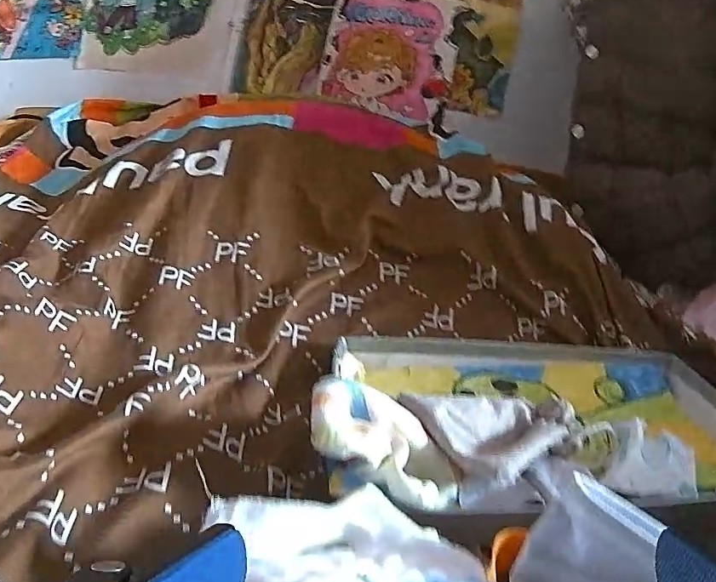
Prompt: how far behind pixel (602, 58), depth-wise, is pixel (209, 27) in metres? Number only.
Response: 0.176

Prompt: distance pixel (20, 376) and pixel (54, 156)
I need it in metres. Number only.
Response: 0.621

Prompt: Verify: pixel (695, 402) has smaller depth from the camera than pixel (54, 156).
Response: Yes

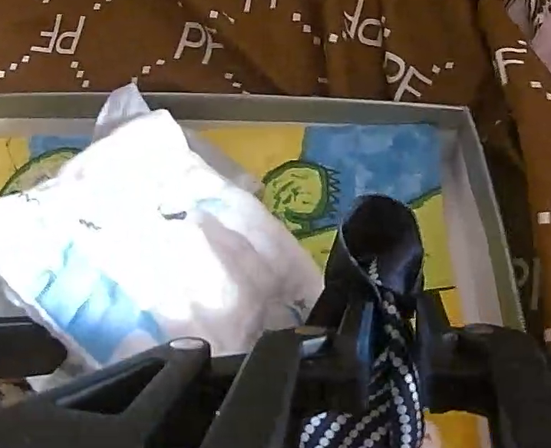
Prompt: how far behind pixel (205, 372), depth-wise, is pixel (84, 219) in metres? Number only.
Response: 0.092

Prompt: distance pixel (179, 197) and pixel (295, 11)
I need it in metres. Number only.
Response: 0.155

Prompt: Verify: pixel (295, 11) has smaller depth from the camera than pixel (100, 147).
Response: No

